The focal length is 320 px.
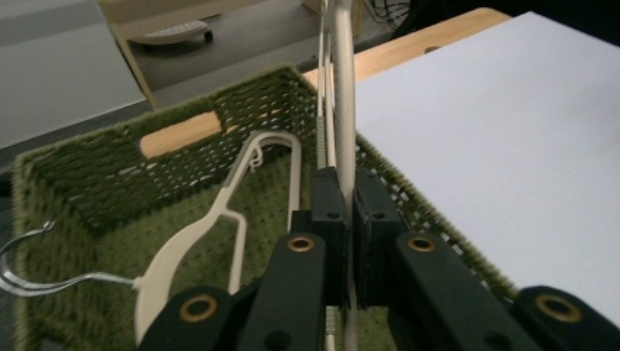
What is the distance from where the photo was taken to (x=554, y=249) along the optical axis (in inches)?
12.79

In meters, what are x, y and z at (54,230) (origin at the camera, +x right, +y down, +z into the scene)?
(-0.209, 0.045, 0.257)

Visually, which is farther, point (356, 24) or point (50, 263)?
point (356, 24)

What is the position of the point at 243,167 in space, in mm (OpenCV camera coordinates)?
(-69, -8, 326)

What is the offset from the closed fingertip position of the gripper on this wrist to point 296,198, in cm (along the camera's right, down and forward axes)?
(-2.6, 1.8, 24.1)

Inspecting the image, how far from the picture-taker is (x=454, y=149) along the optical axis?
417mm

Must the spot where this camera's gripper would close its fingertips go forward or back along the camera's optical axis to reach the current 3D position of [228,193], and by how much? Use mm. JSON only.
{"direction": "forward", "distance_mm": 188}

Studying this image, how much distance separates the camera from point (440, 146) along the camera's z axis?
42.0 centimetres

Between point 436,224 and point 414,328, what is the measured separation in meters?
0.164

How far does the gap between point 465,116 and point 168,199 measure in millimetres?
415

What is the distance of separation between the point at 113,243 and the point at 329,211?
0.336 m

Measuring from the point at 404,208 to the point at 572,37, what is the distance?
0.619 meters

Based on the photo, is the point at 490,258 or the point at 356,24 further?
the point at 356,24

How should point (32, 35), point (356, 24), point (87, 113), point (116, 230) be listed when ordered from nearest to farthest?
point (116, 230), point (32, 35), point (87, 113), point (356, 24)

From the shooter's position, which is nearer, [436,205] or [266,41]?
[436,205]

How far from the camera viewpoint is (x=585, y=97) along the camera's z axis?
48.3 centimetres

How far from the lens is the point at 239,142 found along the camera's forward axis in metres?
0.370

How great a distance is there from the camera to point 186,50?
5.796 feet

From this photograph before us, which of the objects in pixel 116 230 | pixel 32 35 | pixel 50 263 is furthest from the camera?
pixel 32 35

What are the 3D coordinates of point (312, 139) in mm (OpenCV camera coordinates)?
(2, -40, 356)

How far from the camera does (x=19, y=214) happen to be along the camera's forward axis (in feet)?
0.729

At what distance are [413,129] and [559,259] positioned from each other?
22.3 centimetres

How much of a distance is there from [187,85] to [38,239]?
57.88 inches

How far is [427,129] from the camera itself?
0.442 m

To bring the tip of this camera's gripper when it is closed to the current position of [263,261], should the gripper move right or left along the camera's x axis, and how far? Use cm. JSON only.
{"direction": "left", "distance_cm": 5.6}

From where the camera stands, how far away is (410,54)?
1.975 feet

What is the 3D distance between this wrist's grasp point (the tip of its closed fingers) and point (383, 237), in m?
0.037
